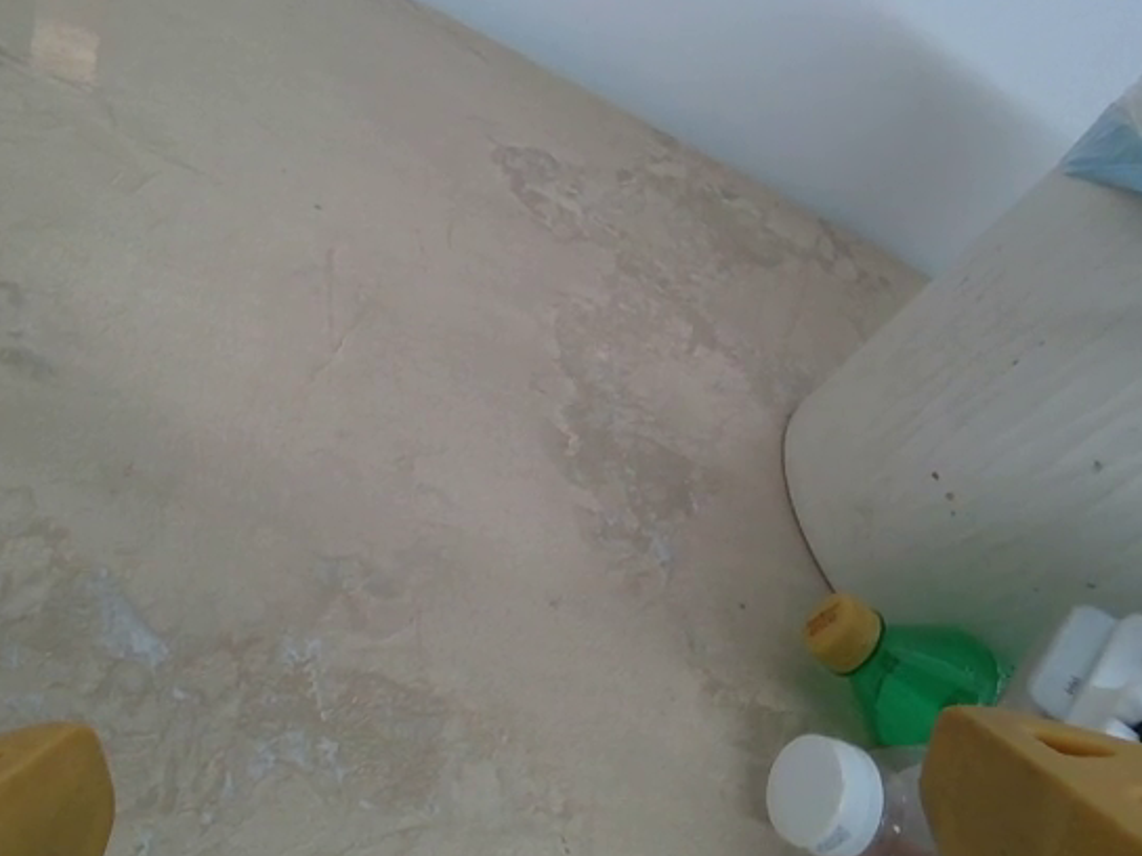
Prompt: For a person standing where the camera is and facing the same way, which hand, right or left, is nearer to the bottle located at <903, 670>? Answer in JSON.
Response: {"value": "right"}

Prompt: Which side of centre, left or right, is the only one the bottle located at <903, 670> is present in? Answer in JSON.
Response: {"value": "right"}

